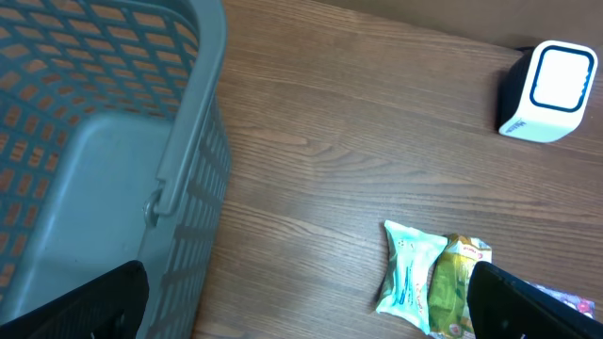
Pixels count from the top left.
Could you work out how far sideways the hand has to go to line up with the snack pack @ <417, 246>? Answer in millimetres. 156 millimetres right
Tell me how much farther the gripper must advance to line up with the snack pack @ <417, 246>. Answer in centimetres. 25.8 centimetres
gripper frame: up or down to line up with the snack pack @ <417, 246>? down
